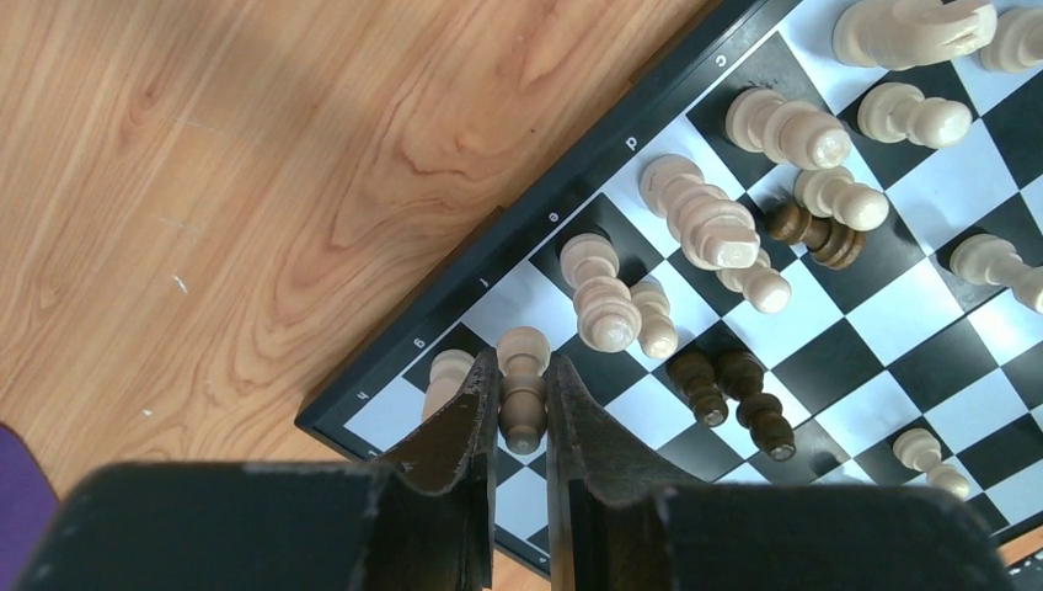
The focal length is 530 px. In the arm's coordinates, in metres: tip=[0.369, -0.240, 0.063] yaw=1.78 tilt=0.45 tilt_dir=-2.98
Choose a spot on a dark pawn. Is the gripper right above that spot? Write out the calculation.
Dark pawn: at (741, 372)
Spot straight below the gripper: (526, 362)
Error right in the picture ≈ 0.074 m
Error up in the picture ≈ -0.020 m
Picture right, in the arm's axes = (cos(yaw), sin(yaw)) = (cos(1.78), sin(1.78)) = (-0.208, 0.978)
Picture up, in the arm's axes = (-sin(yaw), cos(yaw)) = (-0.978, -0.208)
Move = error right × picture right + error up × picture up = 0.074 × (-0.208, 0.978) + (-0.020) × (-0.978, -0.208) = (0.004, 0.077) m
Target = tip + move = (0.369, -0.240) + (0.004, 0.077) = (0.373, -0.163) m
Length of the move = √(0.004² + 0.077²) = 0.077 m
Lined up (within 0.02 m)? 0.077 ≥ 0.02, so no
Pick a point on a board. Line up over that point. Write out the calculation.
Board: at (899, 347)
Spot straight below the gripper: (526, 362)
Error right in the picture ≈ 0.138 m
Error up in the picture ≈ -0.017 m (measured parallel to the ground, though from here the point appears above the landing spot)
Picture right, in the arm's axes = (cos(yaw), sin(yaw)) = (cos(1.78), sin(1.78)) = (-0.208, 0.978)
Picture up, in the arm's axes = (-sin(yaw), cos(yaw)) = (-0.978, -0.208)
Move = error right × picture right + error up × picture up = 0.138 × (-0.208, 0.978) + (-0.017) × (-0.978, -0.208) = (-0.012, 0.139) m
Target = tip + move = (0.369, -0.240) + (-0.012, 0.139) = (0.357, -0.101) m
Length of the move = √((-0.012)² + 0.139²) = 0.140 m
Already lined up (within 0.02 m)? 0.140 ≥ 0.02, so no
